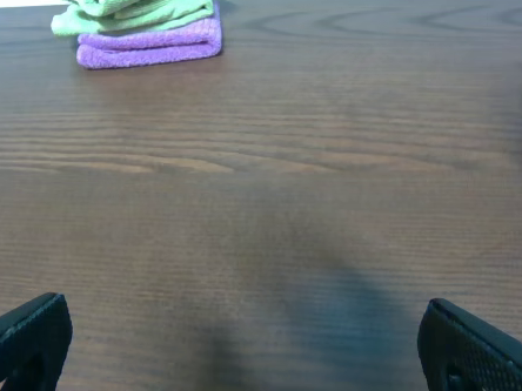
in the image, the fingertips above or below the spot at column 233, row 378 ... above
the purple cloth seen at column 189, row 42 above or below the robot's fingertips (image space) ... above
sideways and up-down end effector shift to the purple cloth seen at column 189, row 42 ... 6 centimeters left / 3 centimeters up
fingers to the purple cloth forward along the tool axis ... 36 centimeters
